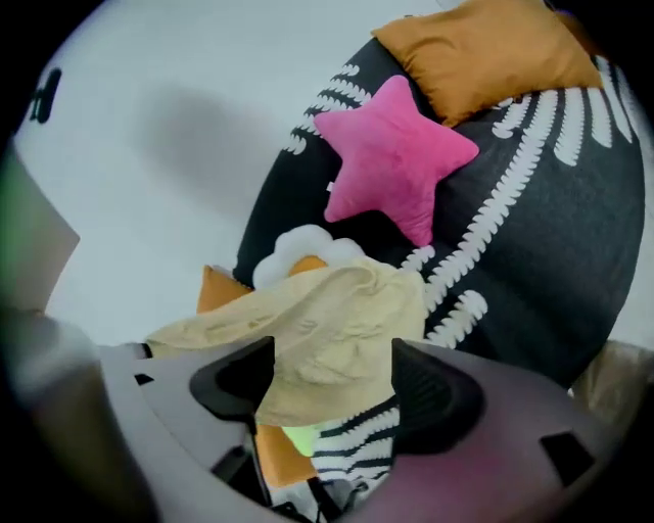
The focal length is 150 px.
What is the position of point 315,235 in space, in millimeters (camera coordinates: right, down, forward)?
(-35, -70, 397)

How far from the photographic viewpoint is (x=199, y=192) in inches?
13.83

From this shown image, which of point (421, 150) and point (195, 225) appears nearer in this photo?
point (421, 150)

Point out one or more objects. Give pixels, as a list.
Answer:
- shorts [328,328]

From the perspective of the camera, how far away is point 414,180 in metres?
0.231

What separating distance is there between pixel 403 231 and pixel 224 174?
0.490 meters

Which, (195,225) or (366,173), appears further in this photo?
(195,225)

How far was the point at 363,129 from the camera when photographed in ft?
0.726

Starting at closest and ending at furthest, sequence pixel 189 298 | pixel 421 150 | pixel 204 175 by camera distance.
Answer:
pixel 421 150 → pixel 204 175 → pixel 189 298

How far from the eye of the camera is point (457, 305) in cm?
18.8

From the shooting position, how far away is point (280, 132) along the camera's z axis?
33.9cm

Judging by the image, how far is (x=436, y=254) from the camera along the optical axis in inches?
9.87

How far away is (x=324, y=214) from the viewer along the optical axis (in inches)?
14.45

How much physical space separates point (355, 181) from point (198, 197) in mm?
444

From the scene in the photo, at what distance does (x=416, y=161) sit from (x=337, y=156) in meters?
0.189

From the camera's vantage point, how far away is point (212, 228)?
415mm

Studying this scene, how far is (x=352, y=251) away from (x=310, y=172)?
0.745 feet

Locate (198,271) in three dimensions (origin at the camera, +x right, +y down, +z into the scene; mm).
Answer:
(-479, 33, 470)
